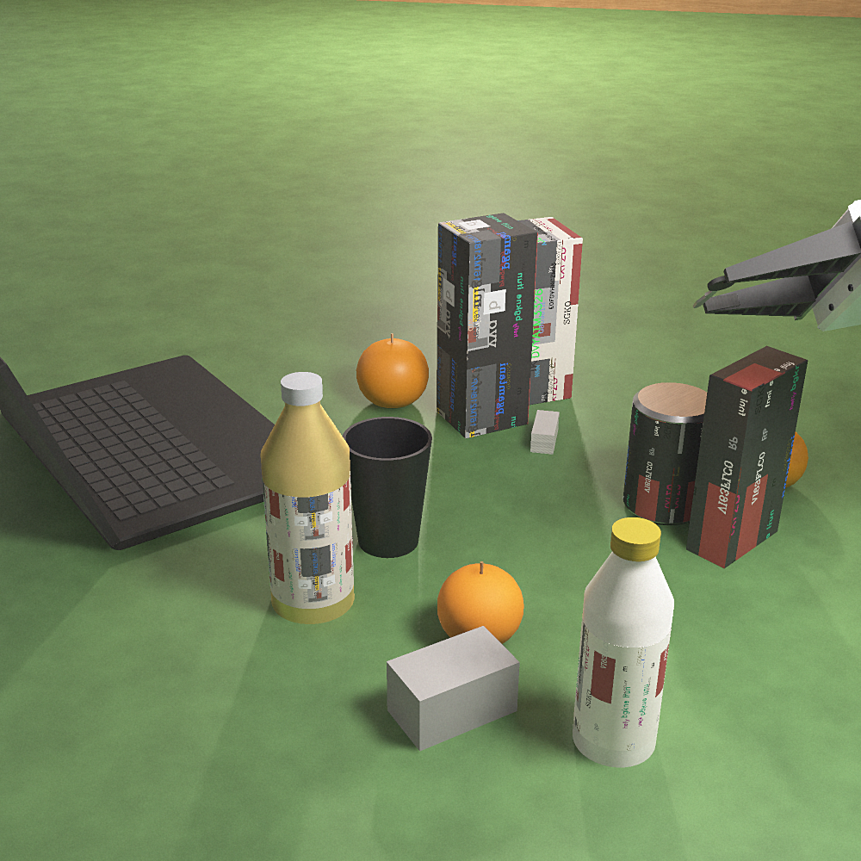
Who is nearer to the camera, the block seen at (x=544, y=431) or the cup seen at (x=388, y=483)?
the cup
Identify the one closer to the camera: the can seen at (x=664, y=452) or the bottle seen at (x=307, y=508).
the bottle
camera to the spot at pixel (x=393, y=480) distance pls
93.5 cm
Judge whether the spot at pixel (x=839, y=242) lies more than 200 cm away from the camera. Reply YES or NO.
NO
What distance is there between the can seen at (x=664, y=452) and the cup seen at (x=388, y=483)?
24.3 cm
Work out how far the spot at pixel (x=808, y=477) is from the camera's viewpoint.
110.4 cm
